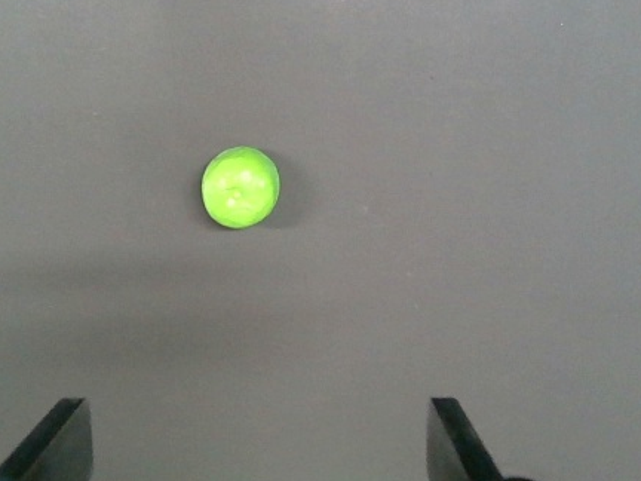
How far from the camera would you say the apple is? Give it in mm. Roughly 522 mm.
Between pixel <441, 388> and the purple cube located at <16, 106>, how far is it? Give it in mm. I don't see any purple cube in this image.
